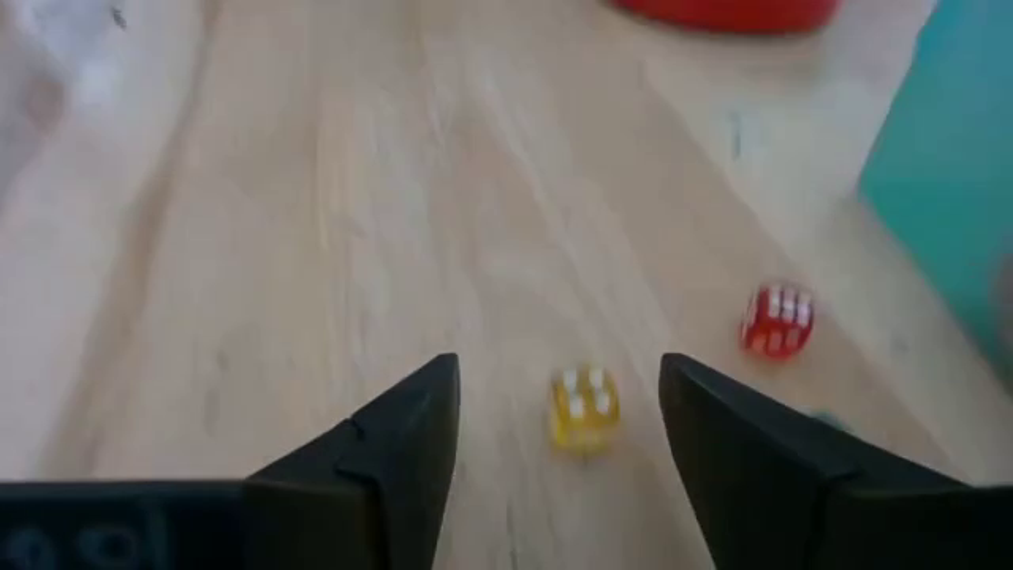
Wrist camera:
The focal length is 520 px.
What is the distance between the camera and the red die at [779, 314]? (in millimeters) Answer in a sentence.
The z-distance from the camera to the red die at [779, 314] is 129 mm.
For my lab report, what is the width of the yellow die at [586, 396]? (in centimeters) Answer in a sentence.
The estimated width of the yellow die at [586, 396] is 1.5 cm.
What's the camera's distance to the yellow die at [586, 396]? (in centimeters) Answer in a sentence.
Measured from the camera, the yellow die at [586, 396] is 11.2 cm away.
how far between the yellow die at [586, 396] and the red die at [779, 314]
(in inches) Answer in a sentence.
Measured point to point, the yellow die at [586, 396] and the red die at [779, 314] are 2.2 in apart.
